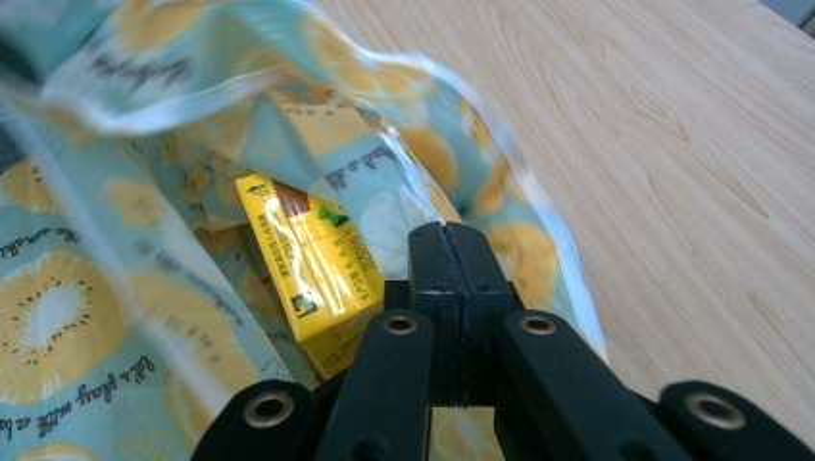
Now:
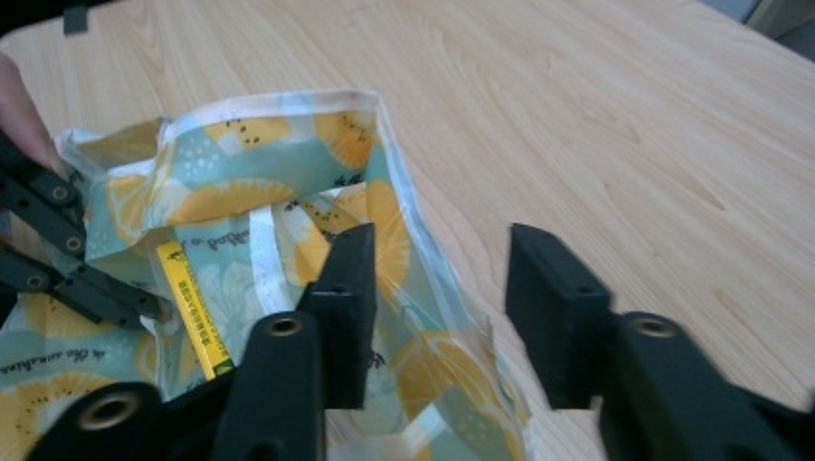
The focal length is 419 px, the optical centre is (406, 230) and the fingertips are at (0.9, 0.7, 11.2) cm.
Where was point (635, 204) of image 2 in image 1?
[678, 202]
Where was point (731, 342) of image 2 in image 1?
[761, 346]
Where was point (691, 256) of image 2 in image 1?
[729, 259]
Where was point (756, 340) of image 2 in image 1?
[786, 347]
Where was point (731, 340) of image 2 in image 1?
[761, 344]
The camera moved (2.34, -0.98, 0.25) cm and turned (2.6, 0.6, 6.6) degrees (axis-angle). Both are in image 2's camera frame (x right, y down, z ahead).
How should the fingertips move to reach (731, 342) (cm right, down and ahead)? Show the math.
Same point in image 1: (761, 346)
Lens distortion: small
With the camera's turn undone = (761, 346) rotated by (-2.6, -0.6, -6.6) degrees = (770, 324)
Shift in x = 770 - 731 = 39 px
Pixels from centre = 770 - 406 = 364 px
Depth = (focal length · move right - pixels from centre · move ahead) / shift = (419 · 2.34 - 364 · 0.25) / 39 = (980.46 - 91) / 39 = 889.46 / 39 = 22.8 cm
Right of the camera ≈ 17.9 cm
Down from the camera ≈ 6.2 cm
From the fingertips = (right, down, depth) - fingertips = (17.9, 6.2, 22.8) - (0.9, 0.7, 11.2) = (17.0, 5.5, 11.6) cm
Between the fingers? no
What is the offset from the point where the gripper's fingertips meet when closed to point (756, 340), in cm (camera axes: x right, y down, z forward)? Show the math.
Same point in image 1: (786, 347)
Lens distortion: small
With the camera's turn undone = (786, 347) rotated by (-2.6, -0.6, -6.6) degrees = (794, 322)
Shift in x = 794 - 756 = 38 px
Pixels from centre = 794 - 406 = 388 px
Depth = (focal length · move right - pixels from centre · move ahead) / shift = (419 · 2.34 - 388 · 0.25) / 38 = (980.46 - 97) / 38 = 883.46 / 38 = 23.2 cm
Right of the camera ≈ 19.6 cm
Down from the camera ≈ 6.2 cm
From the fingertips = (right, down, depth) - fingertips = (19.6, 6.2, 23.2) - (0.9, 0.7, 11.2) = (18.7, 5.5, 12.0) cm
Between the fingers? no
